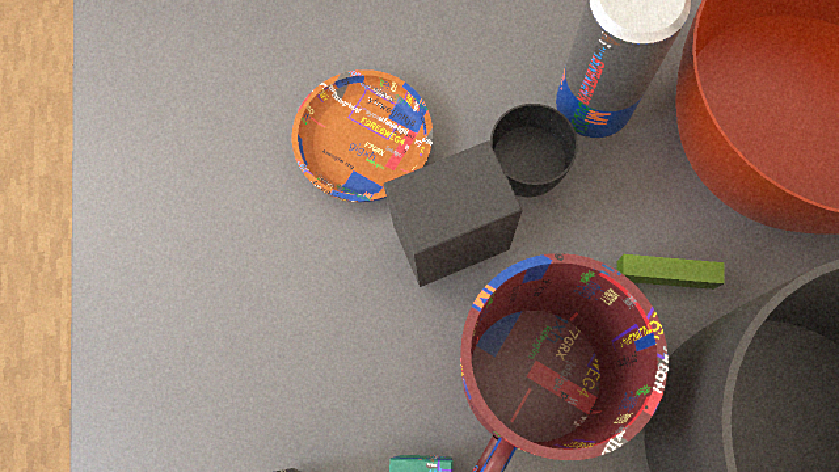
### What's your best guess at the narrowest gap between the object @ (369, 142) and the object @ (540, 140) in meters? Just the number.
0.039

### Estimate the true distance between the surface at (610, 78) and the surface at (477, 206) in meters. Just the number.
0.109

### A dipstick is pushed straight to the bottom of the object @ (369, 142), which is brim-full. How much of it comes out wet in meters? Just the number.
0.013

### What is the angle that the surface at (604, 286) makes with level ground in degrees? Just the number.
89

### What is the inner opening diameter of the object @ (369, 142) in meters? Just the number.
0.087

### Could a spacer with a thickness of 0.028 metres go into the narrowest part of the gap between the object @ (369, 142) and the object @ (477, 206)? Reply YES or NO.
NO

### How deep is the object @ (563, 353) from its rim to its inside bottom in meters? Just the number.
0.120

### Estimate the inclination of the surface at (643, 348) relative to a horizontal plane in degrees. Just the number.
89

